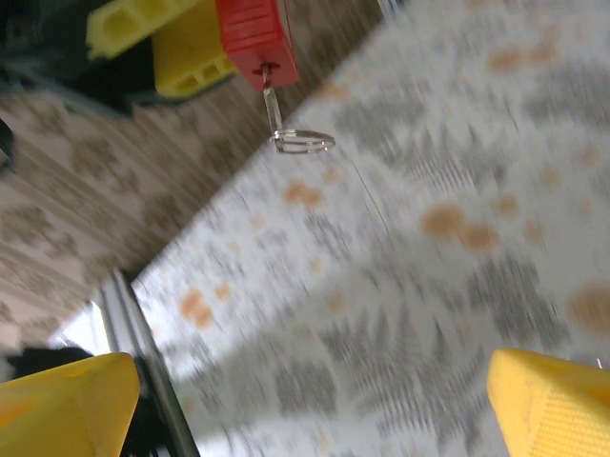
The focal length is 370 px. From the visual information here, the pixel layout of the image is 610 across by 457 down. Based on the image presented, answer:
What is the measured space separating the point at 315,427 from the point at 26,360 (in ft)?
0.830

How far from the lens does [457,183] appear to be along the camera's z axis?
0.376 meters

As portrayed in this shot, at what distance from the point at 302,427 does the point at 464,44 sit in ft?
1.678

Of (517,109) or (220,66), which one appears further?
(517,109)

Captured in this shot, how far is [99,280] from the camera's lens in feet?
2.096

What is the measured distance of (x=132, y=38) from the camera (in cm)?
12.0

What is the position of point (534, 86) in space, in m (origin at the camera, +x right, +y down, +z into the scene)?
(0.244, -0.153, 0.396)

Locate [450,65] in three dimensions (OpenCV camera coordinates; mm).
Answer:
(190, -218, 493)

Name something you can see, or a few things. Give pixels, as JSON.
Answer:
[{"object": "wire ring", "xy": [302, 144]}, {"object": "key", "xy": [271, 103]}]

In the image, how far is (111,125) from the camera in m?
0.562

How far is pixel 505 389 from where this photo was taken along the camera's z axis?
8.7 cm

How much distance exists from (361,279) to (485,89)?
27.0 cm

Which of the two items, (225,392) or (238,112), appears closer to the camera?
(225,392)

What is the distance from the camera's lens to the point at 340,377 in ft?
1.058

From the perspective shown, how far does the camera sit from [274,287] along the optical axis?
16.85 inches

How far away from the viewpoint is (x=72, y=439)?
71mm

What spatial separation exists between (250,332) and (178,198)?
1.145 feet

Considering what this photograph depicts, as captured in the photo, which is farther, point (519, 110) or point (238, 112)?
point (238, 112)
